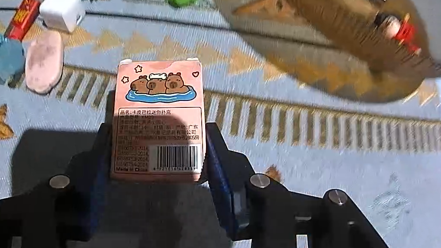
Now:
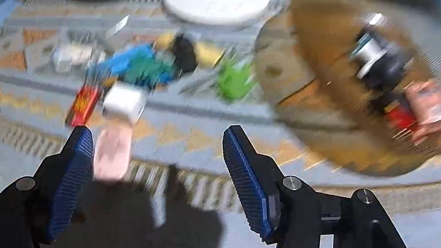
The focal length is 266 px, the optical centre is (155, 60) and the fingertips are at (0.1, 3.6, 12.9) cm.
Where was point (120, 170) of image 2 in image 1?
[50, 76]
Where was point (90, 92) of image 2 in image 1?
[30, 4]
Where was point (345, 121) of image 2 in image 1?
[312, 36]
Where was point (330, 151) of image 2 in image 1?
[294, 65]
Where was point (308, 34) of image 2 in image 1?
out of view
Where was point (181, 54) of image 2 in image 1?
out of view
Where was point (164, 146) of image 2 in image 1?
[101, 53]
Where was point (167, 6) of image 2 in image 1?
out of view
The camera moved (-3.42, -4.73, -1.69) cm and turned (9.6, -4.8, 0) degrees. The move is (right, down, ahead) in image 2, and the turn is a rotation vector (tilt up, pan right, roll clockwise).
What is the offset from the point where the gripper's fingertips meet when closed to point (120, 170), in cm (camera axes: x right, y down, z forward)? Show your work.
Match in image 1: (50, 76)
Lens distortion: too large to triangulate
Estimated depth ≈ 20.5 cm
Right of the camera ≈ -2.9 cm
Down from the camera ≈ 9.1 cm
Offset = (right, down, depth) − fingertips = (-2.9, 9.1, 20.5) − (0.1, 3.6, 12.9) = (-3.0, 5.5, 7.6) cm
If I closed now, would that point be between the fingertips? no
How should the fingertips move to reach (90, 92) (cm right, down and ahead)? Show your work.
Match in image 1: (30, 4)
Lens distortion: too large to triangulate
Estimated depth ≈ 26.9 cm
Right of the camera = (x − centre x) × depth ÷ focal length = (90 − 155) × 26.9 ÷ 266 = -6.6 cm
Down from the camera = (y − centre y) × depth ÷ focal length = (92 − 60) × 26.9 ÷ 266 = 3.2 cm
Offset = (right, down, depth) − fingertips = (-6.6, 3.2, 26.9) − (0.1, 3.6, 12.9) = (-6.7, -0.4, 14.0) cm
If I closed now, would that point be between the fingertips? no
